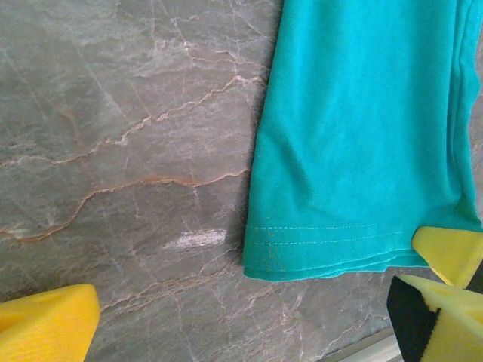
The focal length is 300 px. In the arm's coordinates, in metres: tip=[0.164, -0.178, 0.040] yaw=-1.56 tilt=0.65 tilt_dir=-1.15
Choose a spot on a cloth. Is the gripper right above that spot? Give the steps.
Cloth: at (361, 162)
Where the gripper would land: (197, 255)
Error right in the picture ≈ 0.094 m
Error up in the picture ≈ 0.030 m
Picture right, in the arm's axes = (cos(yaw), sin(yaw)) = (cos(-1.56), sin(-1.56)) = (0.011, -1.000)
Picture up, in the arm's axes = (-sin(yaw), cos(yaw)) = (1.000, 0.011)
Move = error right · picture right + error up · picture up = 0.094 · (0.011, -1.000) + 0.030 · (1.000, 0.011) = (0.031, -0.094) m
Goal = tip + move = (0.164, -0.178) + (0.031, -0.094) = (0.195, -0.272) m
Distance to move = √(0.031² + (-0.094)²) = 0.099 m
Lined up (within 0.02 m)? 0.099 ≥ 0.02, so no
